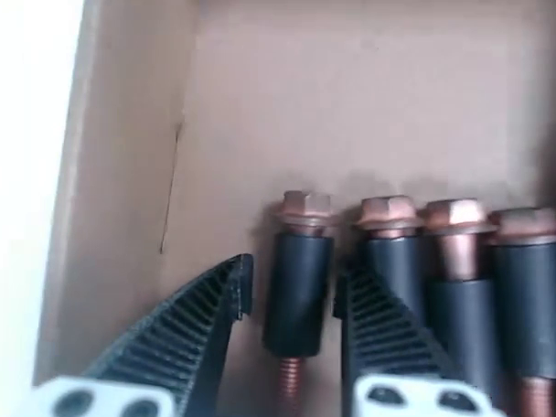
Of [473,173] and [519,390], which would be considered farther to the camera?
[473,173]

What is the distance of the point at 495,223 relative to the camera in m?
0.124

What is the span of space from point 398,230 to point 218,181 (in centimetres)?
6.7

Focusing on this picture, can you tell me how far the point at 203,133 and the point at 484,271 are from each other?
106 millimetres

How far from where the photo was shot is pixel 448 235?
0.122 metres

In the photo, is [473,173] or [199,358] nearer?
[199,358]

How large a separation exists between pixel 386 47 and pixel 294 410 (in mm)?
127

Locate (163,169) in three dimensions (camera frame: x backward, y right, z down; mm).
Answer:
(-151, -42, -14)

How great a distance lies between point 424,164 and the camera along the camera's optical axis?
14.0 centimetres

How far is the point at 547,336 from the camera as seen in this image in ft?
0.370

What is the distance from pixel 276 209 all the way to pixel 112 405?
87 millimetres

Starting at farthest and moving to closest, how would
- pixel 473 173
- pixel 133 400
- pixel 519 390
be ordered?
pixel 473 173, pixel 519 390, pixel 133 400

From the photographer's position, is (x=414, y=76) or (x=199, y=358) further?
(x=414, y=76)

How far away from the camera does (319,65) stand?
149 millimetres

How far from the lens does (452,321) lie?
11.9cm

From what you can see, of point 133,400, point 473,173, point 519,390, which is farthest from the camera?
point 473,173

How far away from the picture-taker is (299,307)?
12.4 centimetres

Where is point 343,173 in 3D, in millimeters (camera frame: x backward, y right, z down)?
(-145, 23, -12)

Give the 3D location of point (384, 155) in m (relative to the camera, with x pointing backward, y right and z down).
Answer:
(-0.143, 0.037, -0.019)

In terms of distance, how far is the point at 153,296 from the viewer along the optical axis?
0.156 meters

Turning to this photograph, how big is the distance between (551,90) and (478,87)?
2.3cm

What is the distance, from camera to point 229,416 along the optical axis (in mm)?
142

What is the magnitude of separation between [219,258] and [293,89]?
0.067m
